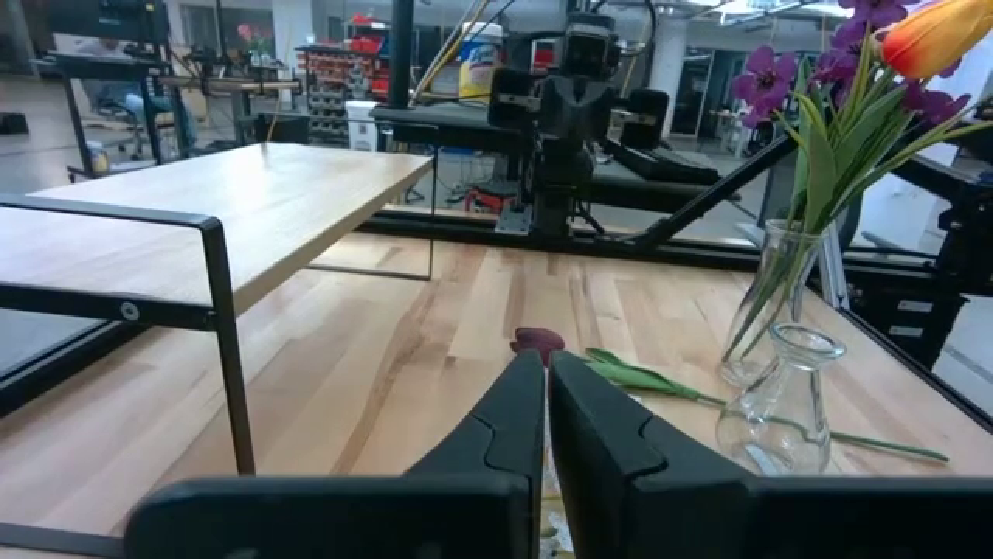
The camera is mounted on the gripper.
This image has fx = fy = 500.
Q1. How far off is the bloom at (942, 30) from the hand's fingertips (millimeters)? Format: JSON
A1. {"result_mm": 304}

